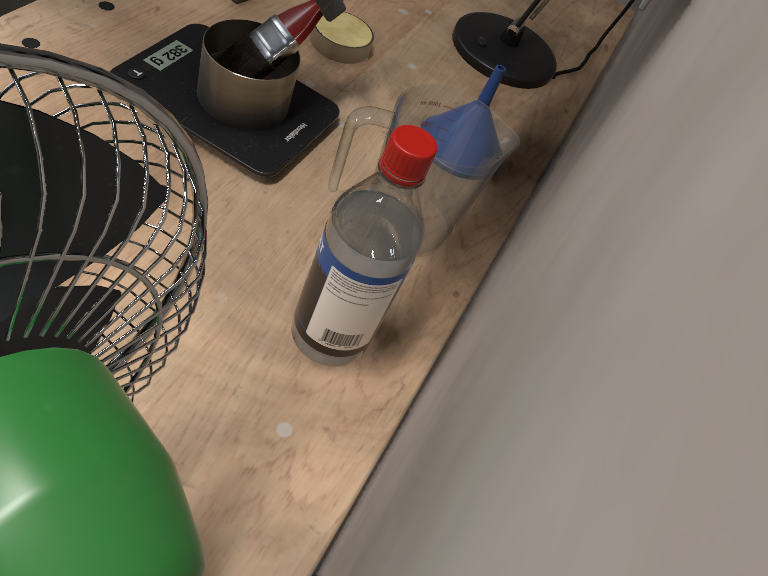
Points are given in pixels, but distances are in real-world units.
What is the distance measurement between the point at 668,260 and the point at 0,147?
21.8cm

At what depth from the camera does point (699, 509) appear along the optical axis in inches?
2.48

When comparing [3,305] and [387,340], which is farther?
[387,340]

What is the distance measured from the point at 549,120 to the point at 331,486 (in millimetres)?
655

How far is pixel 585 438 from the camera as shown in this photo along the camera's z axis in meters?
0.11

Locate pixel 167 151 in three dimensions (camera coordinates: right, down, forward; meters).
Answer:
(-0.084, -0.053, 0.272)

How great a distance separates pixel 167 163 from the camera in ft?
0.89

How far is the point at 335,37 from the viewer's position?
91.7 centimetres

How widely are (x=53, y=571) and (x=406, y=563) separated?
0.10 m

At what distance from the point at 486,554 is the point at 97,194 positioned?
0.698ft

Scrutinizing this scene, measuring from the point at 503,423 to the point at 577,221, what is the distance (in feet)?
0.42

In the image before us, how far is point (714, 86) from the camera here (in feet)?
0.57

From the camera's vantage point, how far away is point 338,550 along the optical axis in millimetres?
454

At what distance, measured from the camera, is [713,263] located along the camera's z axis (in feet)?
0.32

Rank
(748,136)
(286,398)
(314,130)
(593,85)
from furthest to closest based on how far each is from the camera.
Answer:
(593,85)
(314,130)
(286,398)
(748,136)

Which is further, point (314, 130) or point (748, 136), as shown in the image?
point (314, 130)

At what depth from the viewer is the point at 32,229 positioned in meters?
0.26

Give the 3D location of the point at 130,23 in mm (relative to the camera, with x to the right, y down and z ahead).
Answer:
(-309, -323, 849)

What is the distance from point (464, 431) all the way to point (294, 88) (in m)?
0.69

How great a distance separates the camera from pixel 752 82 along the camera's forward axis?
0.14m

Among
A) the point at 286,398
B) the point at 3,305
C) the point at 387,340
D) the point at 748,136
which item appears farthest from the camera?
the point at 387,340

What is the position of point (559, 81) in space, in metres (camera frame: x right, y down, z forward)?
(0.272, -0.320, 1.079)

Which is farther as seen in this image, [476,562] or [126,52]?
[126,52]
